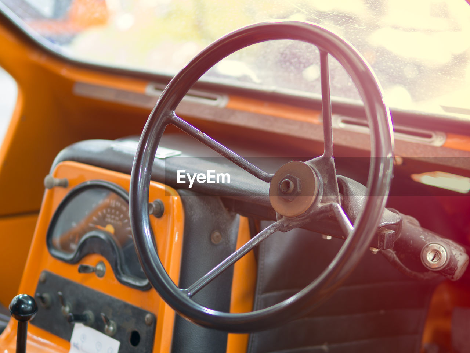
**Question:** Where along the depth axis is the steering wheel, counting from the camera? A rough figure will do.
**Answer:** About 75 centimeters

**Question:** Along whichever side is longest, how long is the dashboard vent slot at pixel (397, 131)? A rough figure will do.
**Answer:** About 18 centimeters

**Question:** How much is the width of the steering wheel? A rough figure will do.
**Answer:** About 37 centimeters

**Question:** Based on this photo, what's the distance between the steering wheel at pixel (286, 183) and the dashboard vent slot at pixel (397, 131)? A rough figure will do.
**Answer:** About 37 centimeters

